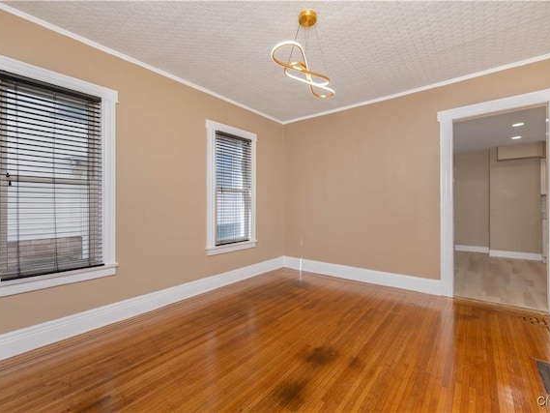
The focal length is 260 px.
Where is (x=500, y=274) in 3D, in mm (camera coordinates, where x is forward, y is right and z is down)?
(4577, 3864, 1166)

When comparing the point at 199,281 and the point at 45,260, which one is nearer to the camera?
the point at 45,260

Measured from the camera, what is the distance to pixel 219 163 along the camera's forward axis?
150 inches

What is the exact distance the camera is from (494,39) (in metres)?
2.52

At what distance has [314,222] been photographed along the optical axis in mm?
4589

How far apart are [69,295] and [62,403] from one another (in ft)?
3.36

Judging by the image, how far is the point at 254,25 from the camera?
2.26m

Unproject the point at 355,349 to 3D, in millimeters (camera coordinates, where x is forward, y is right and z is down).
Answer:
(2182, 665, 1197)

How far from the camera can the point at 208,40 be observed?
2.46 m

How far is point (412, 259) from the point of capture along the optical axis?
11.9ft

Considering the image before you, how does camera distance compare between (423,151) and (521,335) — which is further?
(423,151)

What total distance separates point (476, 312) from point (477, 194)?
5.09 metres

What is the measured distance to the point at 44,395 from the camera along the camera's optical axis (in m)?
1.60

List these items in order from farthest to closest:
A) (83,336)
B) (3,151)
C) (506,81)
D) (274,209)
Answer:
(274,209), (506,81), (83,336), (3,151)

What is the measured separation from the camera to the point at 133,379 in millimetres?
1767

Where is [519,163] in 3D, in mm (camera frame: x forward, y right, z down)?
(6147, 5621, -980)

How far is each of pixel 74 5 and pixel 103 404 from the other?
2886 mm

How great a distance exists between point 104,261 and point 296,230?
3118 mm

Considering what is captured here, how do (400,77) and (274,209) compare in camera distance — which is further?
(274,209)

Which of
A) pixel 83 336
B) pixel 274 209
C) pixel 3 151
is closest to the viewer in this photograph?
pixel 3 151

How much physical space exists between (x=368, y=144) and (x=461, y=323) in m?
2.55

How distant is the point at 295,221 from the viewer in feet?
15.9

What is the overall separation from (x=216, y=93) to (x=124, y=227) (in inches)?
87.2
